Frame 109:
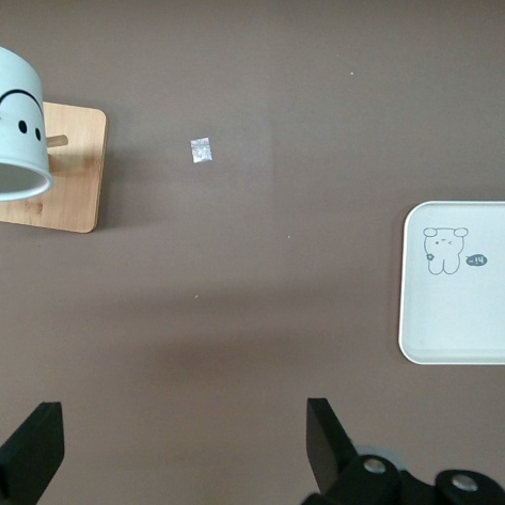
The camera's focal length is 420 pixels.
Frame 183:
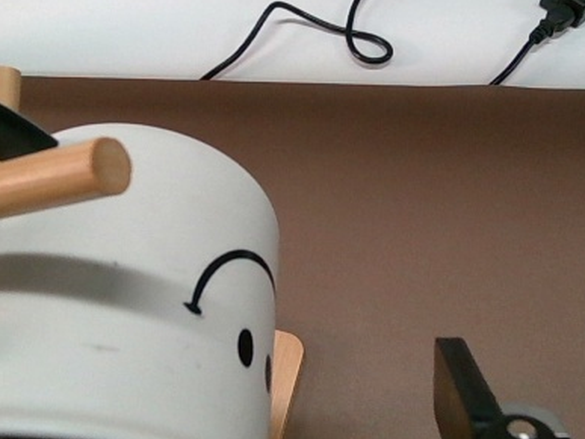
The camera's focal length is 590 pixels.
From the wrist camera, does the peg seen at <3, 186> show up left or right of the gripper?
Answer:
left
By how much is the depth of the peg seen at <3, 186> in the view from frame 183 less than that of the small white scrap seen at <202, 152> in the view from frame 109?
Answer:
44.5 cm
